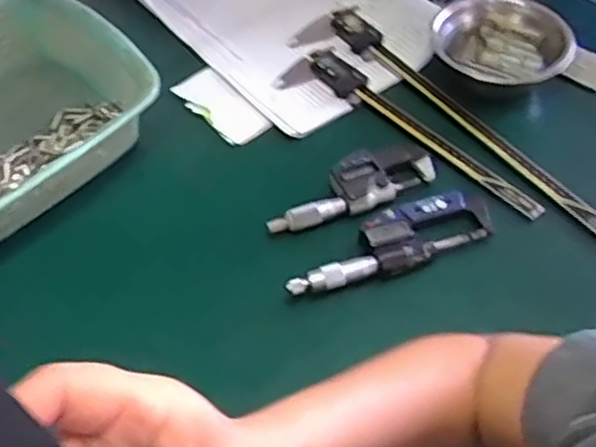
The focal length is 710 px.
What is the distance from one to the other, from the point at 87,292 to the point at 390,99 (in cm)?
33.5

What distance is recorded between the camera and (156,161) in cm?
63.7

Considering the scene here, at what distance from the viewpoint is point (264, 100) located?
27.40 inches

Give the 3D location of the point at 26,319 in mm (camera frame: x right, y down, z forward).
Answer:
(-211, 75, 543)

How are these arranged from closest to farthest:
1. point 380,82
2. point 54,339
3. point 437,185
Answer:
point 54,339 → point 437,185 → point 380,82

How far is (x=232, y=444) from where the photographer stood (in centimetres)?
27.1

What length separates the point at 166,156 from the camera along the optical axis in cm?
64.3

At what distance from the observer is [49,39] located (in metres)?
0.670

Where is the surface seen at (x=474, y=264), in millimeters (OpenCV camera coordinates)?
(139, 32, 565)

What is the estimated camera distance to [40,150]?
0.622 m

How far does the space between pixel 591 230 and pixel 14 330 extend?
463 millimetres

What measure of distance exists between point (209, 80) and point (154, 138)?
0.313 ft

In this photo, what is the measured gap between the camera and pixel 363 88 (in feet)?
2.247

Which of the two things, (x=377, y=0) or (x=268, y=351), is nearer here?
(x=268, y=351)

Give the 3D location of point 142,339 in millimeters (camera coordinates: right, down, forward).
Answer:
(-123, 91, 557)

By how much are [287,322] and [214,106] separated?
241 mm

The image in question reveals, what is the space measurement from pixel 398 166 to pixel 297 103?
0.433 feet

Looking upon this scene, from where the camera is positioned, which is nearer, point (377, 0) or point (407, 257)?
point (407, 257)

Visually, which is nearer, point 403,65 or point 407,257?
point 407,257

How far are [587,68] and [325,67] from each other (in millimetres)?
245

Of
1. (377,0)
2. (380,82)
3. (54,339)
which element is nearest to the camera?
(54,339)

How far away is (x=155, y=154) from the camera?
64.1cm

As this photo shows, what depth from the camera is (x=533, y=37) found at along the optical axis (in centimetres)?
68.5
